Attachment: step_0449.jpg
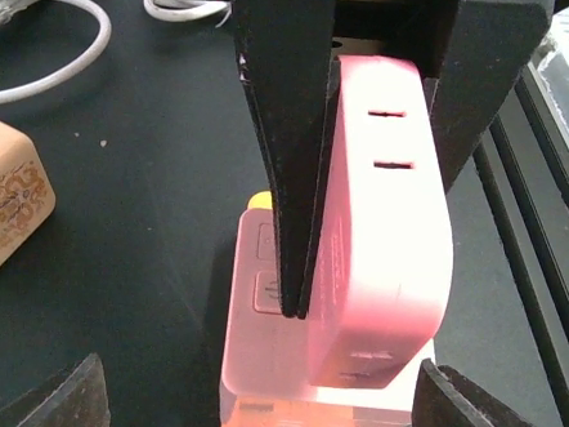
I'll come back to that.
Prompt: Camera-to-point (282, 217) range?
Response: 4.5 in

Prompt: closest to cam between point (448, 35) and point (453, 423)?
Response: Point (453, 423)

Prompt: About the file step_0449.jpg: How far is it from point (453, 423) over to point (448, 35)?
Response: 2.8 in

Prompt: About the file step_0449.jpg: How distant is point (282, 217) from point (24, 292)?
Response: 6.9 in

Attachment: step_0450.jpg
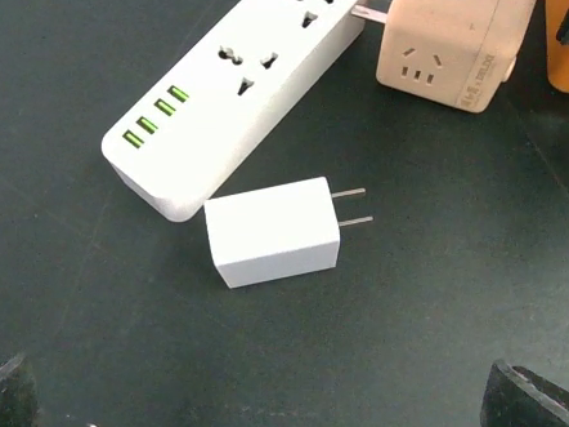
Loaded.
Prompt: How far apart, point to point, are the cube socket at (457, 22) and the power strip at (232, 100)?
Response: 4.1 in

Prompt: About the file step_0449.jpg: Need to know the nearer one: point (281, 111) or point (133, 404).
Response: Point (281, 111)

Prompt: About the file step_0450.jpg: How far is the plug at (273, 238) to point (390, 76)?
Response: 4.5 in

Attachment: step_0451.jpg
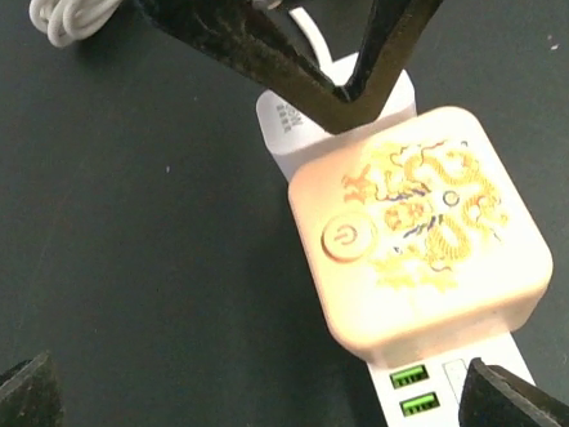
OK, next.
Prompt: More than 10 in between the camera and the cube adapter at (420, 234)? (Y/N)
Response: N

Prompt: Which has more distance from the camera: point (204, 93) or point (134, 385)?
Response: Point (204, 93)

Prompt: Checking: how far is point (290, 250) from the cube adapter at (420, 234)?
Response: 4.5 in

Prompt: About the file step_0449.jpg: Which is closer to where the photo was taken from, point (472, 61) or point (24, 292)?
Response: Point (472, 61)

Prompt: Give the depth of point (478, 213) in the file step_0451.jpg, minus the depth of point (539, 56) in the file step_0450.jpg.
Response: -5.9 in

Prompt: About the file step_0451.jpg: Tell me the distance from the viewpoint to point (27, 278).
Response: 10.8 in

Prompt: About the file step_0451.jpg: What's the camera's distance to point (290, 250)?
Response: 9.3 in

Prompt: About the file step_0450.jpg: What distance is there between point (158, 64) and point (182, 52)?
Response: 0.6 in

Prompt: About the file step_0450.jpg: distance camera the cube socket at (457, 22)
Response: 8.6 in

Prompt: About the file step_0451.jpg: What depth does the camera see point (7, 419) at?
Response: 2.9 in

